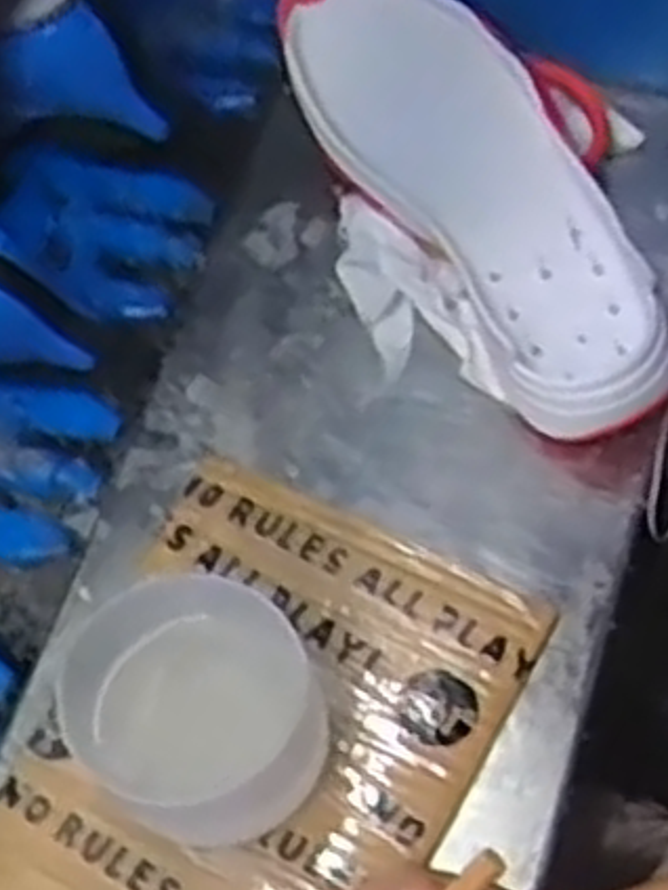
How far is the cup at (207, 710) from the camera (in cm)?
55.7
